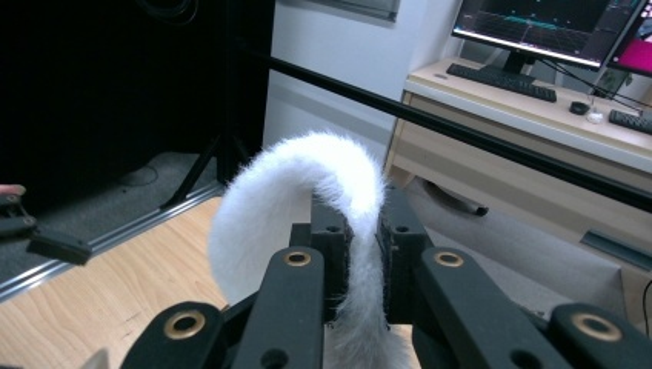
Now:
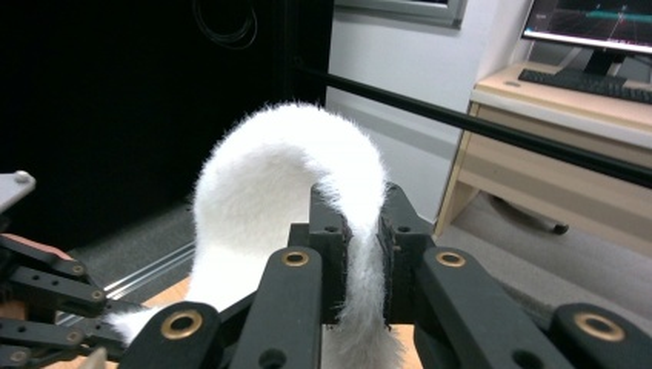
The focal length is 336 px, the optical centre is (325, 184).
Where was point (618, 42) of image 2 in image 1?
[528, 45]
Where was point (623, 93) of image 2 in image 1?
[529, 89]
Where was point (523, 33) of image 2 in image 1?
[453, 30]
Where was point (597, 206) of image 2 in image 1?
[507, 189]
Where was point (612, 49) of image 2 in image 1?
[524, 51]
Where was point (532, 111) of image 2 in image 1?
[456, 102]
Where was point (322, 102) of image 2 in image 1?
[264, 84]
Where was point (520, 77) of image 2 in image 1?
[448, 71]
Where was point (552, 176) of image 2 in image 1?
[472, 161]
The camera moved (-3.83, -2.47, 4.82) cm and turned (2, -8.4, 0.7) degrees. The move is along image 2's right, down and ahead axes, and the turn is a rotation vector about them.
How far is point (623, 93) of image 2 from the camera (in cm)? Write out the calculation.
In image 1: (529, 89)
Lens distortion: small
Corrected for the turn = (529, 89) rotated by (-2, 8.4, -0.7) degrees = (600, 89)
Parallax in x = 600 - 623 = -23 px
Pixels from centre = 600 - 325 = 275 px
Depth = (focal length * move right - pixels from centre * move ahead) / parallax = (336 * (-3.83) - 275 * 4.82) / (-23) = (-1286.88 - 1325.5) / (-23) = -2612.38 / (-23) = 113.6 cm
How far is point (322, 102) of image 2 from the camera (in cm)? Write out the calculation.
In image 1: (264, 84)
Lens distortion: small
Corrected for the turn = (264, 84) rotated by (-2, 8.4, -0.7) degrees = (313, 99)
Parallax in x = 313 - 322 = -9 px, too small to triangulate
Depth by eye ~ 144.5 cm
